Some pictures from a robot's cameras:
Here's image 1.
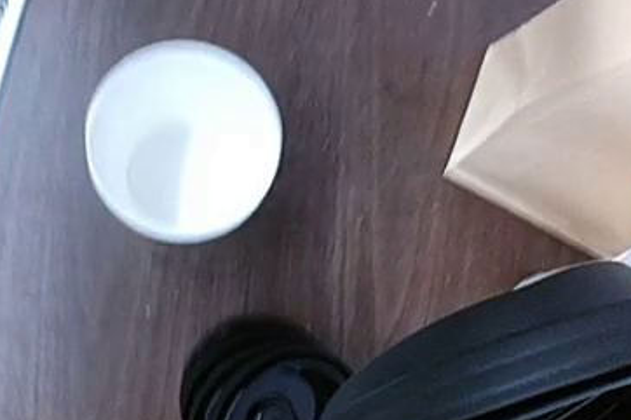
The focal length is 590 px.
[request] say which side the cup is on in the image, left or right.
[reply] left
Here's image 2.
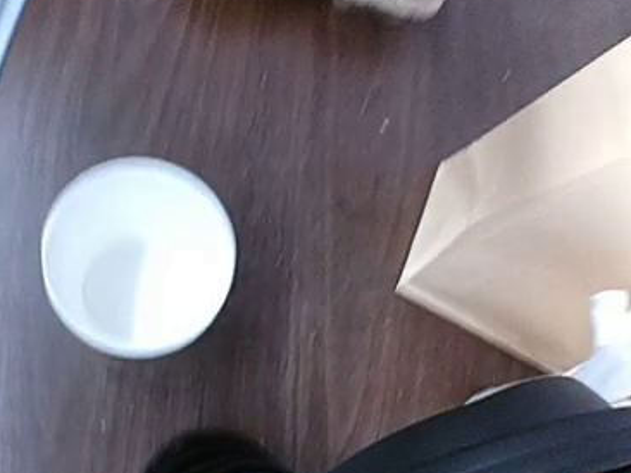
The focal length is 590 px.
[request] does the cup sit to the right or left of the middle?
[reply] left
